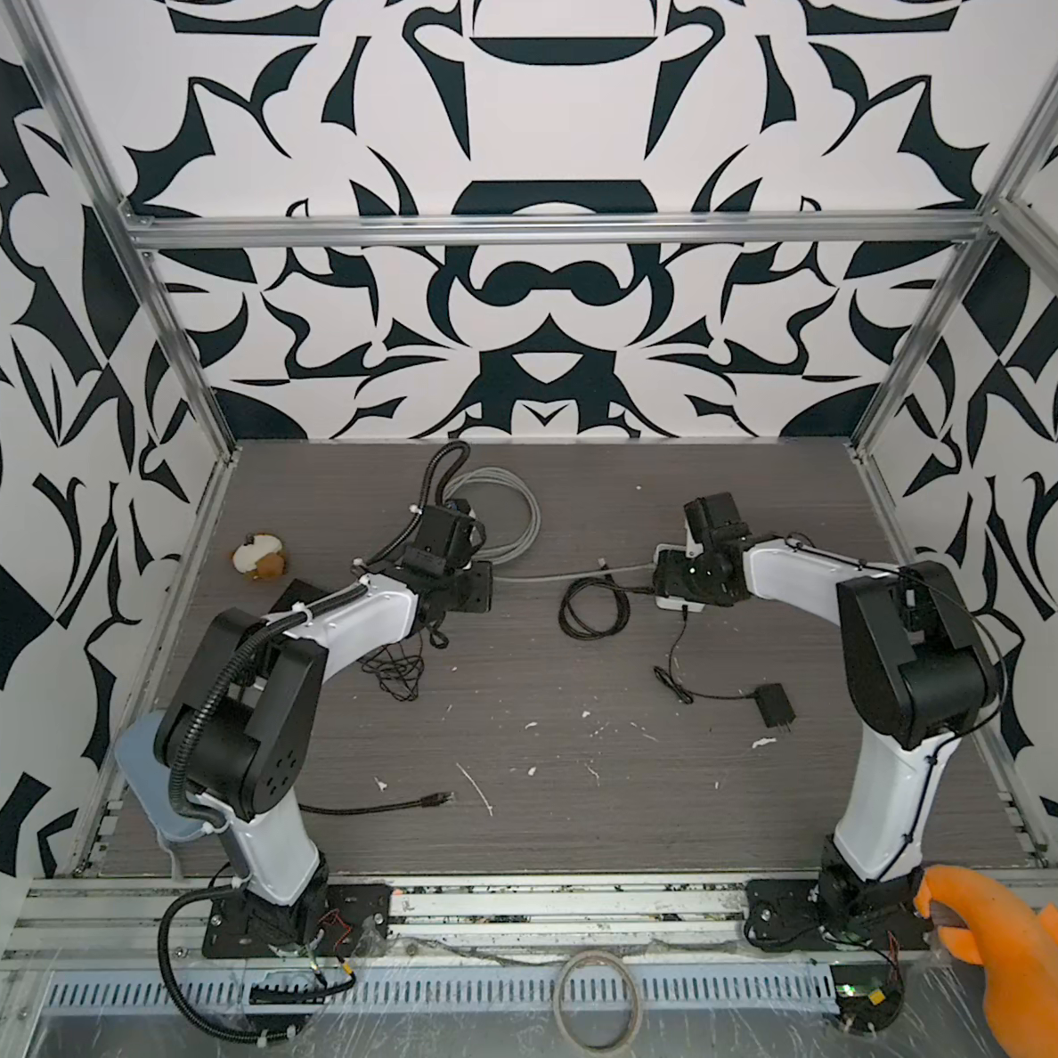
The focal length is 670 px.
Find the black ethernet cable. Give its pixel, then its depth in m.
(438, 799), 0.834 m
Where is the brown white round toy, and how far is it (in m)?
(263, 557), 1.044 m
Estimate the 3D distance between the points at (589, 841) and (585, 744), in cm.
12.2
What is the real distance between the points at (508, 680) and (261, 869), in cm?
42.0
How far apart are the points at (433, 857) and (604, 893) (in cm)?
20.6
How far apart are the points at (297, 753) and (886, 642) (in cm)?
47.1
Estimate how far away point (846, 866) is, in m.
0.66
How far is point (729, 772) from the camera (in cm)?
86.3
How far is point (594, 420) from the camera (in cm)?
125.7
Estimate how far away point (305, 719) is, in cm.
51.5
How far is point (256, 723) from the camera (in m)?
0.48
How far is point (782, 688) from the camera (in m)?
0.92
